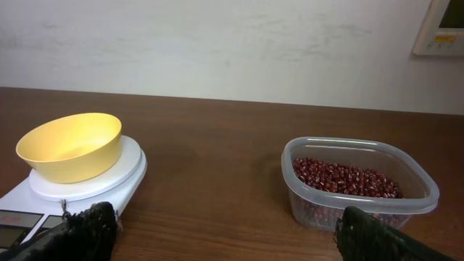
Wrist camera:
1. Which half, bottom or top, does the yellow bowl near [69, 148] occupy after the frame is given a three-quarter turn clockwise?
Bottom
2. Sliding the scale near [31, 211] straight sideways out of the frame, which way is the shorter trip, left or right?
Left
